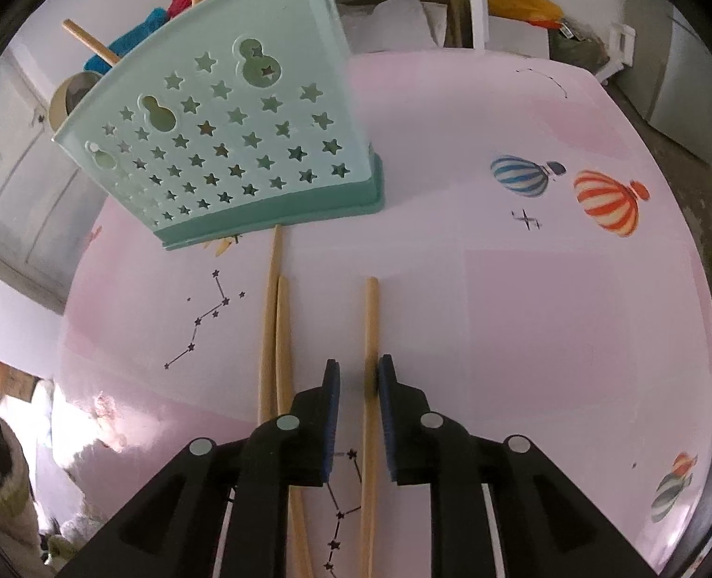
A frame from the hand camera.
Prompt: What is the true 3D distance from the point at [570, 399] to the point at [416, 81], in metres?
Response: 0.305 m

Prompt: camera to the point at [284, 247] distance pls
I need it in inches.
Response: 6.9 in

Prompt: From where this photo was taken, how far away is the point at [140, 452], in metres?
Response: 0.133 m

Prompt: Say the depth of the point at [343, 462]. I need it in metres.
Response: 0.114 m

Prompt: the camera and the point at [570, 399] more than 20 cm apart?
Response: no

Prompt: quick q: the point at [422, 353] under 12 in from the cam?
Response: yes

